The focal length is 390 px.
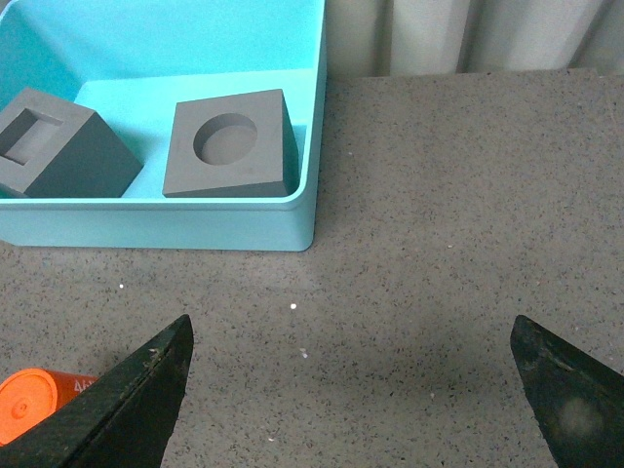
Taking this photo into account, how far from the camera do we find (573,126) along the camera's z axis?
35.7 centimetres

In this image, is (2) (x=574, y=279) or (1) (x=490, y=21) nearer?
(2) (x=574, y=279)

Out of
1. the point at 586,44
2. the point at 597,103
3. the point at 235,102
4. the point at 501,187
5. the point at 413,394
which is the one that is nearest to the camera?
the point at 413,394

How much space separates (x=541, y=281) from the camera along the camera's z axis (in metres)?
0.298

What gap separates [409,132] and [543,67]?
0.161m

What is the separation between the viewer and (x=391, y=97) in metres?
0.399

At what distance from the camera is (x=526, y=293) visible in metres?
0.296

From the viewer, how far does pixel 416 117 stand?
384 millimetres

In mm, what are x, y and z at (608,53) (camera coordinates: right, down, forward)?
(315, -198, 409)

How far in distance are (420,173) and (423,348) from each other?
0.517 feet

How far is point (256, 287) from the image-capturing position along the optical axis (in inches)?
12.88

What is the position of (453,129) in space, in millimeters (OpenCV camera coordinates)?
(136, -106, 372)

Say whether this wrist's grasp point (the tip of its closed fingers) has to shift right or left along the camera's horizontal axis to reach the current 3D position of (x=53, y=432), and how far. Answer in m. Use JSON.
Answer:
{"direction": "left", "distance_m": 0.049}

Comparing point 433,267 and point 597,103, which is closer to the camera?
point 433,267

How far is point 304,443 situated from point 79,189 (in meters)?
0.282

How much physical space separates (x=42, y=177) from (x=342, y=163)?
9.99 inches

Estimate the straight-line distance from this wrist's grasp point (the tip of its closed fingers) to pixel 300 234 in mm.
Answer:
203

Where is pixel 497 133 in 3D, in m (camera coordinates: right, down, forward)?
(0.174, -0.100, 0.364)

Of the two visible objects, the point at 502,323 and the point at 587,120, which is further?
the point at 587,120

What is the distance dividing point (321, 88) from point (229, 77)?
158 millimetres

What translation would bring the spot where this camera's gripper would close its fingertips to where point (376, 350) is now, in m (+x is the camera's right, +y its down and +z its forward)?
(0.040, 0.062, 0.192)

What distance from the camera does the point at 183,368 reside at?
9.2 centimetres

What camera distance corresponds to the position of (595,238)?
0.308 metres

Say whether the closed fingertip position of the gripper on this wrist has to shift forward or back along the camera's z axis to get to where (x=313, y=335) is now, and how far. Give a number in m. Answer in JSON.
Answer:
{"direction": "forward", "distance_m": 0.203}

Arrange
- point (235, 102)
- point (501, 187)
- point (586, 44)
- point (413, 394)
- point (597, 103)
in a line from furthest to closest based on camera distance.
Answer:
point (586, 44) > point (597, 103) > point (501, 187) > point (235, 102) > point (413, 394)

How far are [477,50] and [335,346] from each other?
0.350m

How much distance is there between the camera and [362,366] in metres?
0.289
